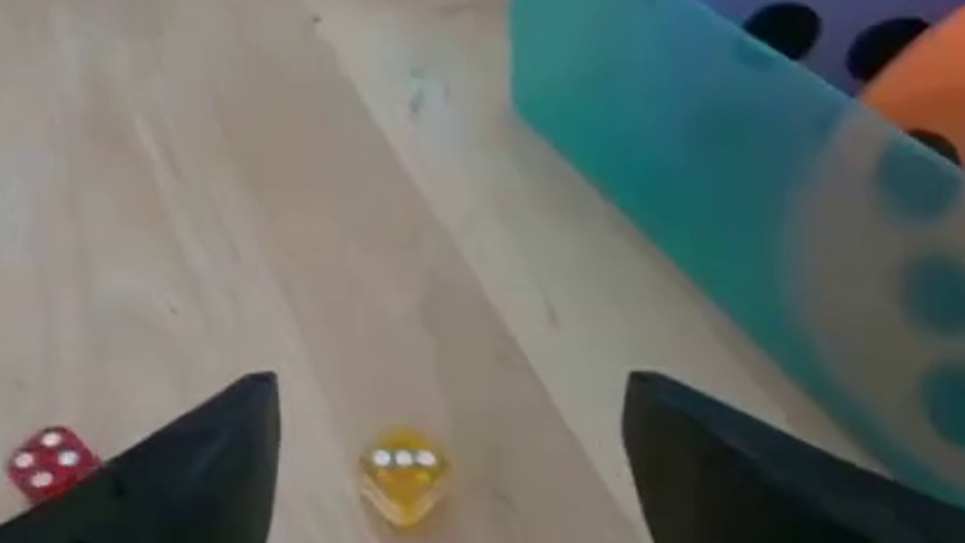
Going sideways from the right border of the picture to the small yellow die at (x=402, y=465), would the path cross the tiny red cube at (x=52, y=460)'s horizontal position?
A: yes
B: no

B

Using column numbers that increase to the right, is the column of the small yellow die at (x=402, y=465) the bigger number compared with the tiny red cube at (x=52, y=460)?
A: yes
B: no

A

